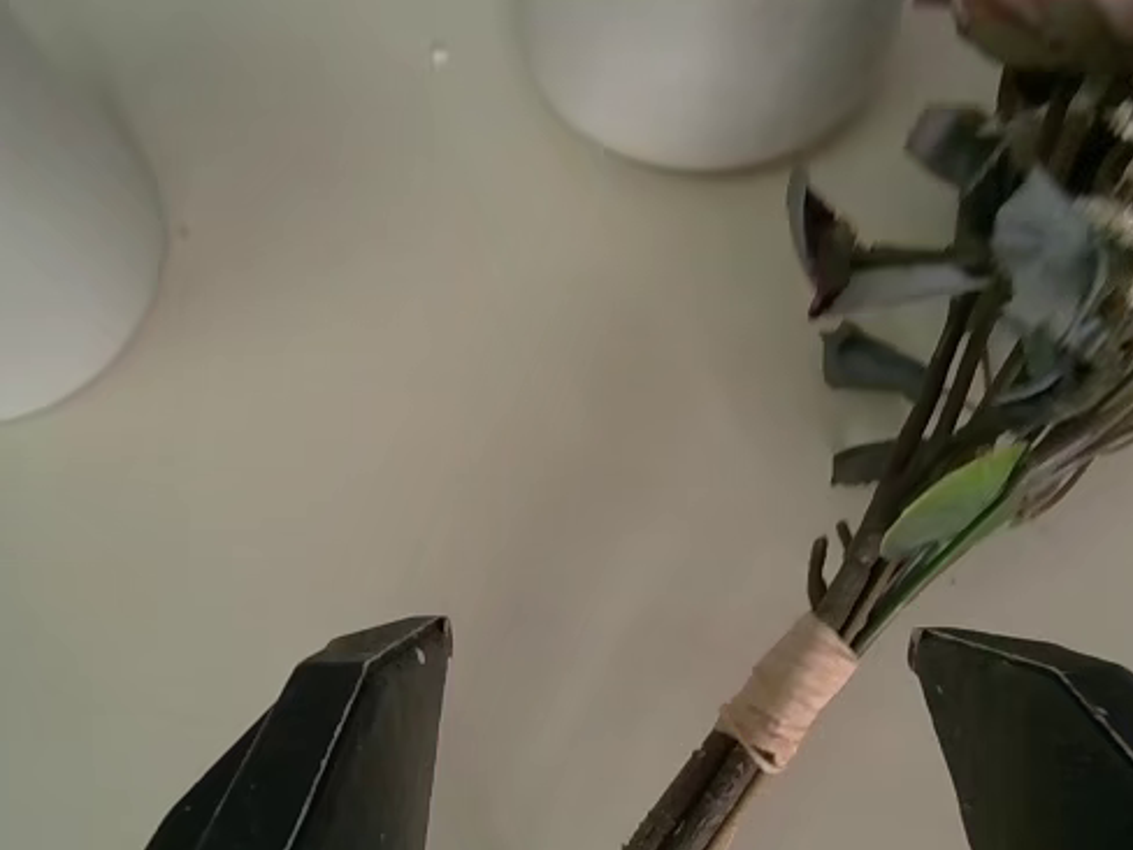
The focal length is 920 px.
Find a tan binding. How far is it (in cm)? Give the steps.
Location: (785, 693)
Opposite edges: (743, 748), (836, 635)
Span in pixels = sqrt((836 - 743)^2 + (748 - 635)^2) = 146 px
True span: about 2.3 cm
Distance from the camera = focal length * true span / span in pixels = 920 * 2.3 / 146 = 14.5 cm
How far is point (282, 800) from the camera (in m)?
0.06
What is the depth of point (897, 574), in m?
0.14
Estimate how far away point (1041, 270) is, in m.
0.13
